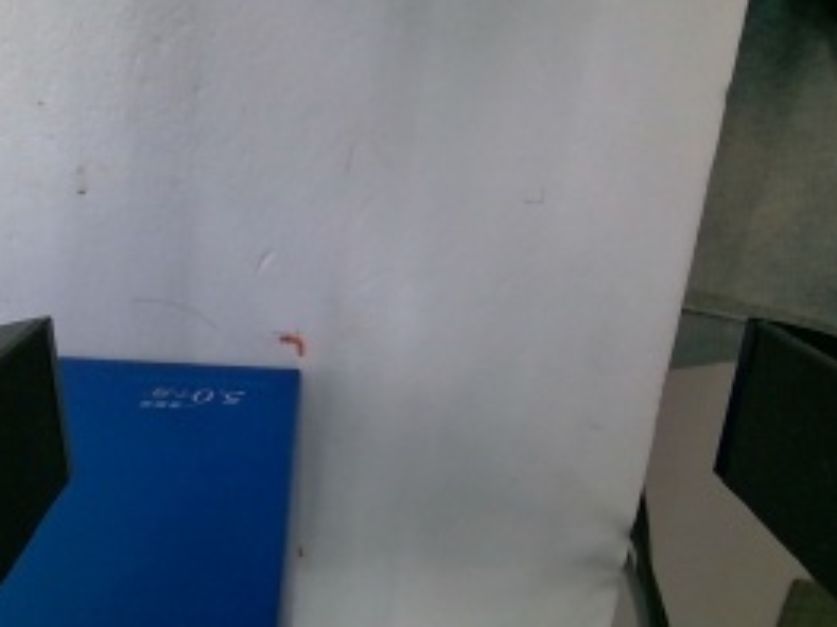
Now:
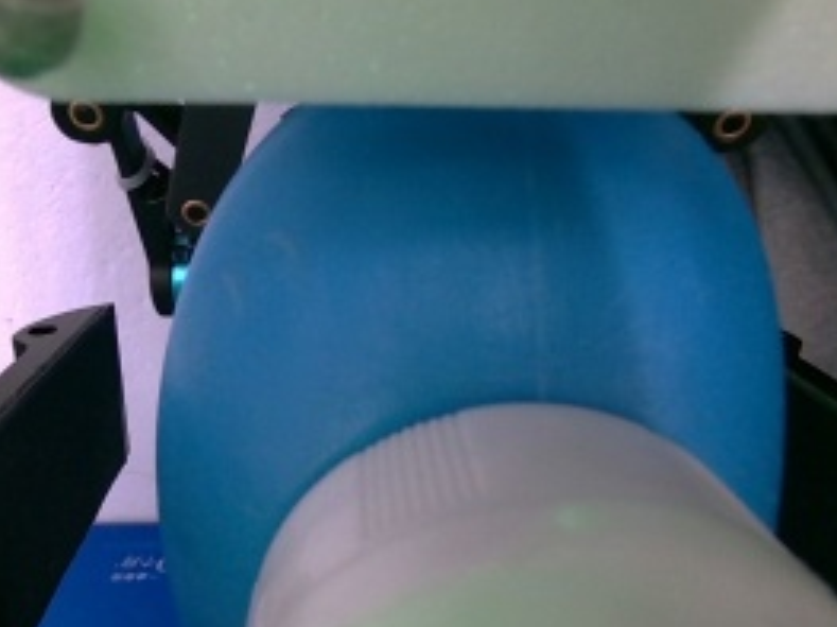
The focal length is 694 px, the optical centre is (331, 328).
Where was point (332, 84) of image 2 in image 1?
moved
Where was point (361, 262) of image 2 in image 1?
out of view
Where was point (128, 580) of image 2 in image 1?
[160, 407]
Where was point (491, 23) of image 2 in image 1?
out of view
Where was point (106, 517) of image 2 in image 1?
[131, 354]
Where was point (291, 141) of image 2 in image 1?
moved
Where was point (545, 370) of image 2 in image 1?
out of view
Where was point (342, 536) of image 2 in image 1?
out of view
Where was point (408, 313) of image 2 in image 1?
out of view
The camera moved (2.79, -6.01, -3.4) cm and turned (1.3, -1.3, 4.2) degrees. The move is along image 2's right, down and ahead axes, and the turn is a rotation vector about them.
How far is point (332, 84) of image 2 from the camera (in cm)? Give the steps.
Same point in image 1: it moved, so can't triangulate
Estimated depth ≈ 3.8 cm
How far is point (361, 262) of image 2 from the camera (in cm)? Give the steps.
Same point in image 1: out of view, so can't triangulate
Estimated depth ≈ 6.0 cm
